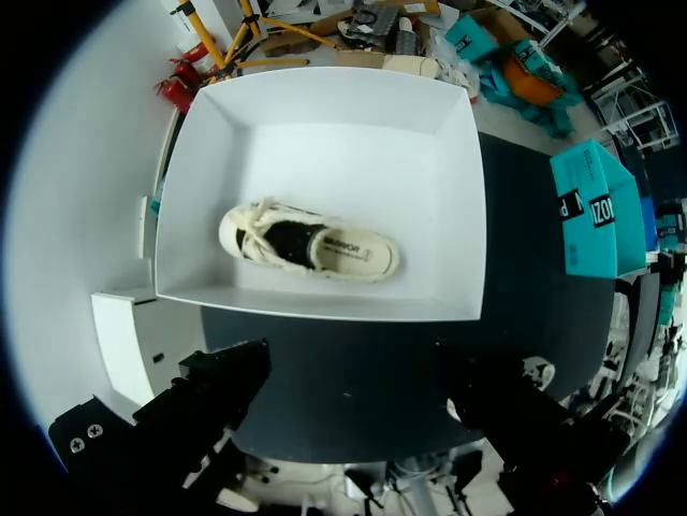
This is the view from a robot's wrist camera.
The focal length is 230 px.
Q1. Guess how far point (443, 95) is from the lens.
(A) 24 inches
(B) 9 inches
(C) 15 inches
(D) 40 inches
A1. (B) 9 inches

Q2. camera to point (407, 289) distance pls
(A) 14 inches
(B) 6 inches
A2. (A) 14 inches

Q3. I want to know how far point (359, 441) is from the camera.
(A) 9 inches
(B) 14 inches
A3. (B) 14 inches

Q4. How far is point (378, 444) from where the picture was taken?
(A) 8 inches
(B) 25 inches
(C) 14 inches
(D) 45 inches
A4. (C) 14 inches

Q5. In three-dimensional space, how far apart are point (249, 100) and point (272, 239)?
(A) 6 inches
(B) 9 inches
A5. (B) 9 inches

